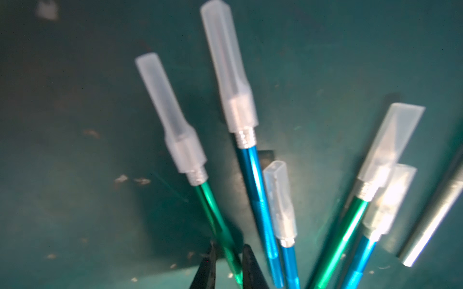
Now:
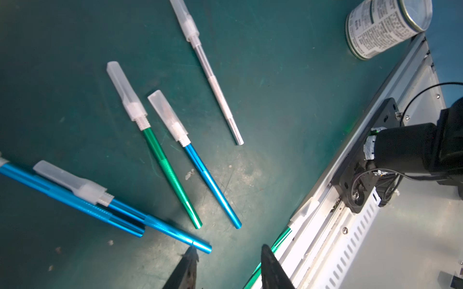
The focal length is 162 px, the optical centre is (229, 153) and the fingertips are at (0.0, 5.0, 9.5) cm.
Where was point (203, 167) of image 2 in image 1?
[361, 271]
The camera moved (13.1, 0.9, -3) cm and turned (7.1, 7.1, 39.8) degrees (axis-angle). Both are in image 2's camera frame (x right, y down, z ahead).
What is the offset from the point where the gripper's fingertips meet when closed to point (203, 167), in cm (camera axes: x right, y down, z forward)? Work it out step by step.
Same point in image 1: (361, 271)
Lens distortion: small
Without the rotation = (361, 271) rotated by (-7.1, -7.1, -39.8) degrees = (385, 183)
Parallax in x = 385 - 203 = 182 px
Pixels from centre = 385 - 229 = 156 px
Depth = (focal length * move right - pixels from centre * move ahead) / parallax = (162 * 13.1 - 156 * (-3)) / 182 = (2122.2 - (-468)) / 182 = 2590.2 / 182 = 14.2 cm
Right of the camera = (x - centre x) * depth / focal length = (203 - 229) * 14.2 / 162 = -2.3 cm
Down from the camera = (y - centre y) * depth / focal length = (167 - 153) * 14.2 / 162 = 1.2 cm
Offset = (right, down, depth) - fingertips = (-2.3, 1.2, 14.2) - (0.0, 5.0, 9.5) = (-2.3, -3.8, 4.7) cm
Would the fingertips close on that exact spot? no
